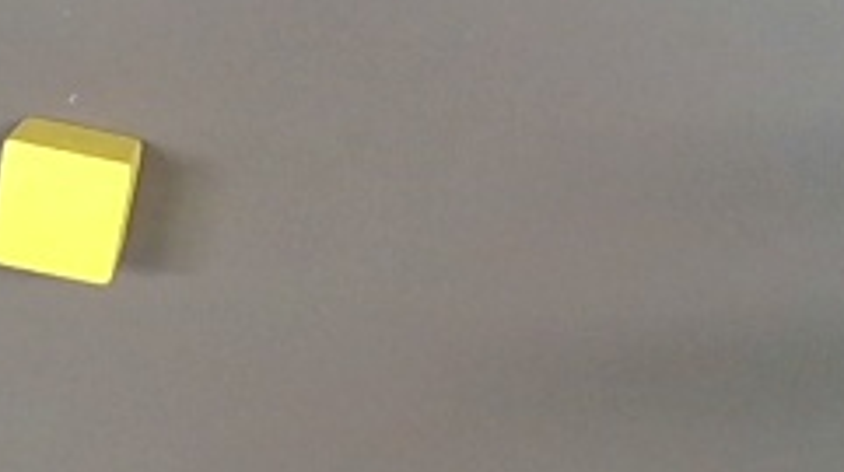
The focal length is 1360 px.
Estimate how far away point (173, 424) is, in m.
0.592
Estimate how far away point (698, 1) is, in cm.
54.9
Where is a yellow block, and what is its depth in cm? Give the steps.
Position in the image: (64, 176)
Edge pixels: (48, 275), (77, 127)
Size in the image = √((77 − 48)² + (275 − 127)²) = 151 px
Physical size ≈ 5.9 cm
Depth = focal length × physical size / size in the image = 1360 × 5.9 / 151 = 53.1 cm
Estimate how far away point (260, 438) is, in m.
0.594
